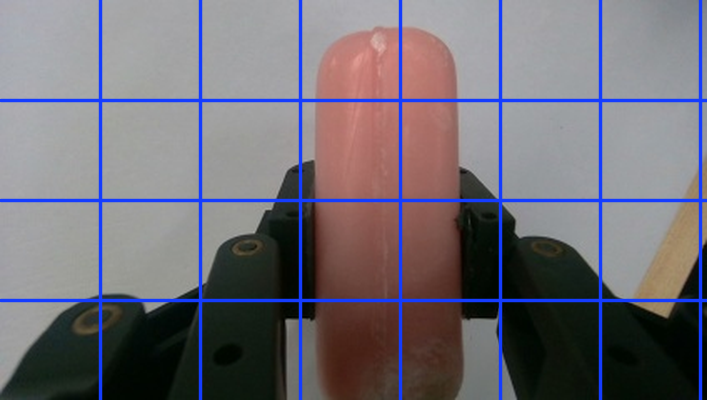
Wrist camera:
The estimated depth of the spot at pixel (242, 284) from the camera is 2.5 in.
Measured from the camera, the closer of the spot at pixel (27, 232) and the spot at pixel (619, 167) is the spot at pixel (27, 232).
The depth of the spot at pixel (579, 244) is 5.7 in.
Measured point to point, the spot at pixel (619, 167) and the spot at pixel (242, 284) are 6.2 in apart.
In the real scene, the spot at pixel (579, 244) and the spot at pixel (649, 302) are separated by 1.5 in, point to point.
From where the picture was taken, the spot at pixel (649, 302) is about 5.7 in away.
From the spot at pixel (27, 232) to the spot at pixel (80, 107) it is 1.9 in.
